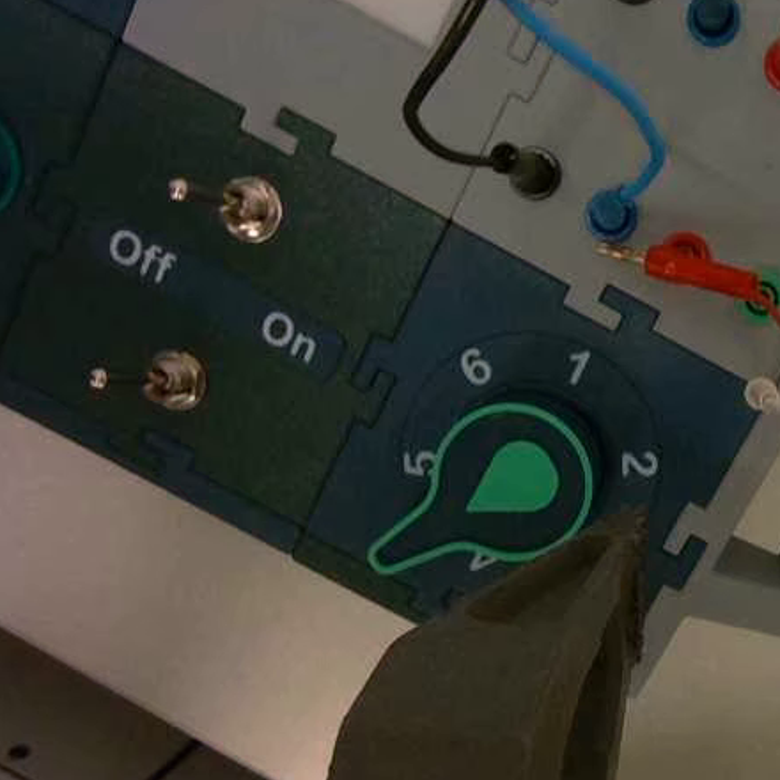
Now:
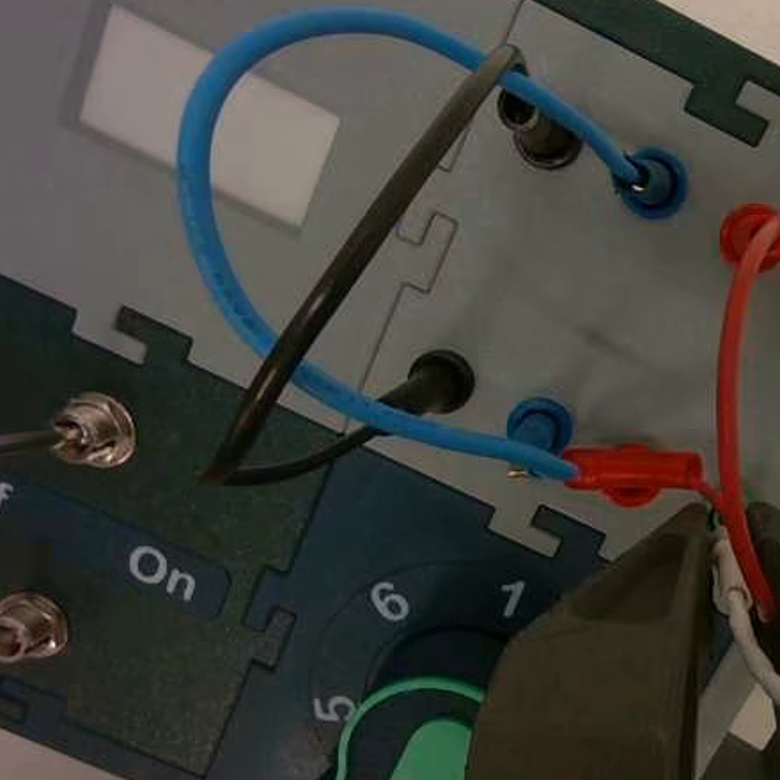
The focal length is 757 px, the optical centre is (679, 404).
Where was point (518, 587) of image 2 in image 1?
[584, 357]
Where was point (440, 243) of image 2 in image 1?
[542, 63]
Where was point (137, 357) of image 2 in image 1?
[289, 149]
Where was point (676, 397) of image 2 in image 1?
[723, 195]
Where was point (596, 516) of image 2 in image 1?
[654, 296]
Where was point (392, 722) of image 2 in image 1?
[479, 441]
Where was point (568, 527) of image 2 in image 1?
[629, 304]
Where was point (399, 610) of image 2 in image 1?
[483, 375]
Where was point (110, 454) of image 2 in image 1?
[260, 228]
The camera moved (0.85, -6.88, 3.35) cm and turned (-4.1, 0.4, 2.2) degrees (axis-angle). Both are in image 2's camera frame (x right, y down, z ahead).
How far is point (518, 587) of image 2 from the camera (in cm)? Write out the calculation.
In image 1: (584, 357)
Lens distortion: small
Without the rotation = (584, 357) rotated by (4.1, -0.4, -2.2) degrees = (575, 306)
Parallax in y = 306 - 587 = -281 px
Pixels from centre = 306 - 404 = -98 px
Depth = (focal length * move down - pixels from centre * move ahead) / parallax = (757 * (-6.88) - (-98) * 3.35) / (-281) = (-5208.16 - (-328.3)) / (-281) = -4879.86 / (-281) = 17.4 cm
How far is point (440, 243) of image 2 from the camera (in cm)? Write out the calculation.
In image 1: (542, 63)
Lens distortion: small
Without the rotation = (542, 63) rotated by (4.1, -0.4, -2.2) degrees = (517, 1)
Parallax in y = 1 - 243 = -242 px
Pixels from centre = 1 - 404 = -403 px
Depth = (focal length * move down - pixels from centre * move ahead) / parallax = (757 * (-6.88) - (-403) * 3.35) / (-242) = (-5208.16 - (-1350.05)) / (-242) = -3858.11 / (-242) = 15.9 cm
